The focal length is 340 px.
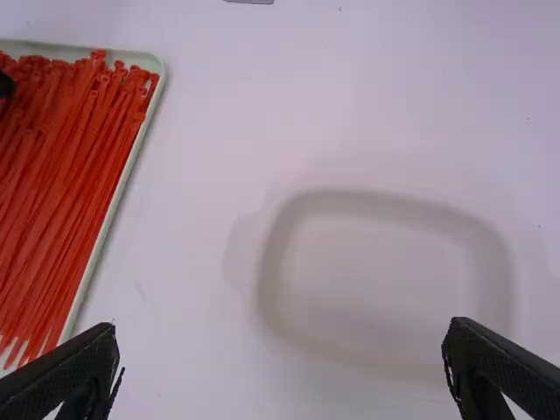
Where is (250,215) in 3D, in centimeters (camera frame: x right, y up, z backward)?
(-2.8, -0.2, -31.8)

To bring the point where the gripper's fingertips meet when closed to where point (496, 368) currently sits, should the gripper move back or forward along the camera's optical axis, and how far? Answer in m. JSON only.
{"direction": "back", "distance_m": 0.022}

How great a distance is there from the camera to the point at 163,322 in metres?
0.296

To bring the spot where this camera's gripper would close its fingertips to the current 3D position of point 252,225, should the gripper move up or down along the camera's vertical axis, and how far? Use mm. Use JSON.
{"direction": "up", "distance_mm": 25}

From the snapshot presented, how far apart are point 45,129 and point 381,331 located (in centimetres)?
38.9

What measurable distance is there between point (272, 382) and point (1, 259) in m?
0.280

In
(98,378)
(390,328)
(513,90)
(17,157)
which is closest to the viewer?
(98,378)

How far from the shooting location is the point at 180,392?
0.276 m

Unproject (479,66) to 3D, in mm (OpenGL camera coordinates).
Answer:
(200, 149, -343)

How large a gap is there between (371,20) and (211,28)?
18.4 centimetres

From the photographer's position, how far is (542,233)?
0.284 metres

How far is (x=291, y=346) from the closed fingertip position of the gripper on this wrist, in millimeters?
196

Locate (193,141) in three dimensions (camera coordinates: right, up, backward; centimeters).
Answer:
(-8.9, 7.5, -35.1)

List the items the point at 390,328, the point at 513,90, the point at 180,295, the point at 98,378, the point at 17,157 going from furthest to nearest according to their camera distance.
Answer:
1. the point at 17,157
2. the point at 513,90
3. the point at 180,295
4. the point at 390,328
5. the point at 98,378

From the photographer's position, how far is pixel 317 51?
1.221 feet

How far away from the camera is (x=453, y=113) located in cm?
32.9

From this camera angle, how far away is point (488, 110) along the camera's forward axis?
12.85 inches

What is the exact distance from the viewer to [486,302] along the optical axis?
25.9 cm

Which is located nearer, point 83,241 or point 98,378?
point 98,378

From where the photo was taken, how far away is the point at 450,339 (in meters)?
0.093

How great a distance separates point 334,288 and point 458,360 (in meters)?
0.199

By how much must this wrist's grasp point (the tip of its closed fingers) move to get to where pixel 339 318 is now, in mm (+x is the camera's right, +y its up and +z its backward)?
(47, -49, -183)

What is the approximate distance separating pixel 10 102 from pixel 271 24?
310 mm

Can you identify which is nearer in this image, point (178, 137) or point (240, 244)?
point (240, 244)

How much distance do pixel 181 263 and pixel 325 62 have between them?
10.03 inches

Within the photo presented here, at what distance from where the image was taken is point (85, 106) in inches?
14.44

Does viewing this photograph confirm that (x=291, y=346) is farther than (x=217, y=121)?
No
